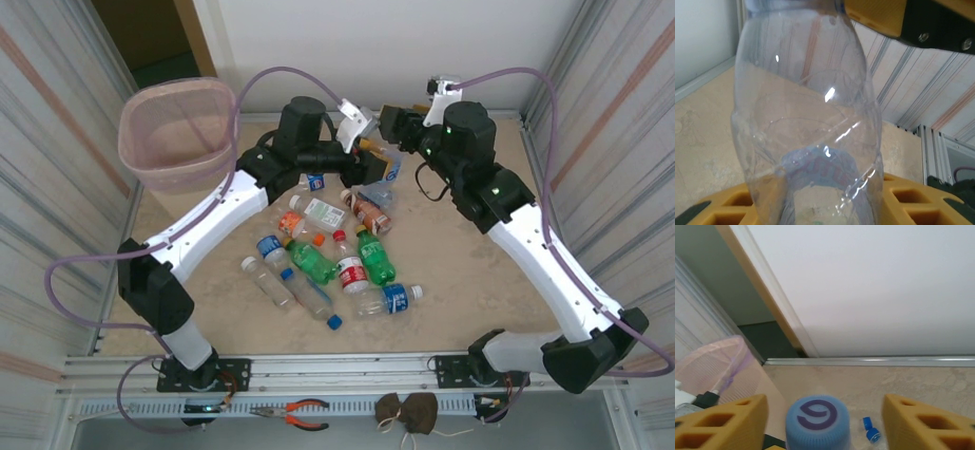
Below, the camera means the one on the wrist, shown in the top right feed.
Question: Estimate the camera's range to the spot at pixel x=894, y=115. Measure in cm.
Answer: 69.1

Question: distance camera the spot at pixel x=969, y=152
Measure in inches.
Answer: 24.7

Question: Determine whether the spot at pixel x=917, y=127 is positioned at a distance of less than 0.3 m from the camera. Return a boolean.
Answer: false

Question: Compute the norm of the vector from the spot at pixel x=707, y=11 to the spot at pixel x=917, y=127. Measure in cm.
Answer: 81.8

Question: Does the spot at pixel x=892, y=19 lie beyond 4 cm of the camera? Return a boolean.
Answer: true

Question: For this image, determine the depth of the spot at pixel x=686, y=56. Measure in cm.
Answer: 56.1

